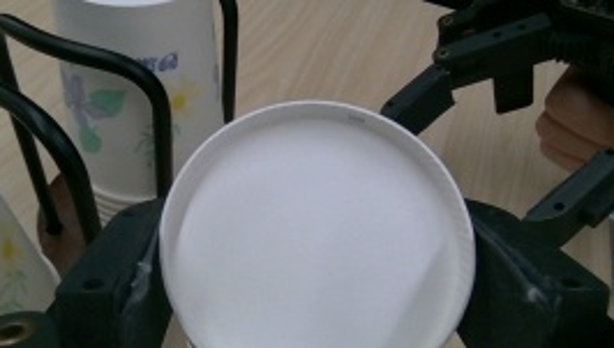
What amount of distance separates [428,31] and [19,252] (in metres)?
0.41

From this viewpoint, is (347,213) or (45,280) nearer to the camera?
(347,213)

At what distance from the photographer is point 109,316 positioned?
0.216 feet

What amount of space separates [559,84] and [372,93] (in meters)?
0.16

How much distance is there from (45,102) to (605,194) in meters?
0.31

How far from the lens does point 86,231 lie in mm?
146

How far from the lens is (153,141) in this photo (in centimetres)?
18.2

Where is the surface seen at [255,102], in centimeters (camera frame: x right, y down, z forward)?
(-3.7, -5.0, 35.5)

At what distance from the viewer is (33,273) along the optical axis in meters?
0.14

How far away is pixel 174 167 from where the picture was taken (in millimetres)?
193

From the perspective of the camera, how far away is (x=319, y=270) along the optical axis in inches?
3.31

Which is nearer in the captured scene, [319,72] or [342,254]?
[342,254]

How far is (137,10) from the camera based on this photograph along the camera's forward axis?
0.15 metres

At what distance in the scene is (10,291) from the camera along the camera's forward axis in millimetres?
132

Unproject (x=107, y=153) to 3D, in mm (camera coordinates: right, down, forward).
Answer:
(-75, -8, 184)

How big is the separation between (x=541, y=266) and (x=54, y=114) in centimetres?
31.2

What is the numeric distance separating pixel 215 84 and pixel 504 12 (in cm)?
14.1

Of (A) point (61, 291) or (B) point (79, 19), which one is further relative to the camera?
(B) point (79, 19)

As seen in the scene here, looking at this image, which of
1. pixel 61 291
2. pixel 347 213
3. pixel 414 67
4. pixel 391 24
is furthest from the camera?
pixel 391 24

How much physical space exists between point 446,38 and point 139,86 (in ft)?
0.53

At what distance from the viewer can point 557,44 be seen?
22.7cm

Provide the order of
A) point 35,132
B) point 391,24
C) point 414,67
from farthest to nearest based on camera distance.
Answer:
point 391,24 → point 414,67 → point 35,132

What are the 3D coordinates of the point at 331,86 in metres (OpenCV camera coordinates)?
(0.017, -0.065, 0.384)
